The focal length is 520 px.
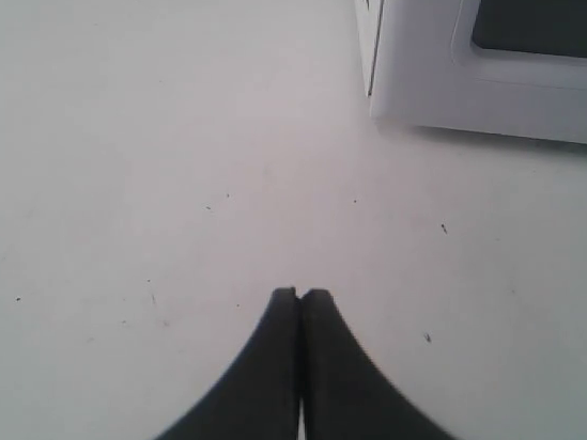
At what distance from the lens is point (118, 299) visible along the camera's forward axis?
27.7 cm

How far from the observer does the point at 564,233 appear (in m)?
0.315

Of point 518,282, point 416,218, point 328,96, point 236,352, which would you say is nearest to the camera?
point 236,352

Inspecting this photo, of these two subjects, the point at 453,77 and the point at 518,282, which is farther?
the point at 453,77

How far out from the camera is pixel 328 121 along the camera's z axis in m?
0.390

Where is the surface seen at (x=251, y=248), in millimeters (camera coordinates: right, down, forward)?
(-24, 16, 302)

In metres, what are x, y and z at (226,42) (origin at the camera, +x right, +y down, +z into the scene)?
(-0.061, -0.162, 0.471)

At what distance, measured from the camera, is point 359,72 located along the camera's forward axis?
436 millimetres

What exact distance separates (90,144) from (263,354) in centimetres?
31.8

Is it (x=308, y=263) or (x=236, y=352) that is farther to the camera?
(x=308, y=263)

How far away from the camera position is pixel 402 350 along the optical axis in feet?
0.848

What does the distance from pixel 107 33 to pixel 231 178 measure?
239 millimetres

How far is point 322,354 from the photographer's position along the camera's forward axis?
89 mm

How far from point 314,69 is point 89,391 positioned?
305 mm

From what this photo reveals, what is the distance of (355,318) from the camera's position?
27.1 centimetres

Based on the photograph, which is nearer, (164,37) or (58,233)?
(58,233)

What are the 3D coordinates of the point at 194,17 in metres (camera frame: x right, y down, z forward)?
(-0.097, -0.198, 0.504)

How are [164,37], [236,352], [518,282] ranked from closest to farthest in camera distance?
[236,352] < [518,282] < [164,37]

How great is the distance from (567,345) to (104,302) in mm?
231

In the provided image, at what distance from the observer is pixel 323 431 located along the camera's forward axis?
0.228 ft

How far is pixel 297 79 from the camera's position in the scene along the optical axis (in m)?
0.429

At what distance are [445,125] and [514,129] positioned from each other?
48mm

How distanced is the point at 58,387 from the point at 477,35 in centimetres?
29.3
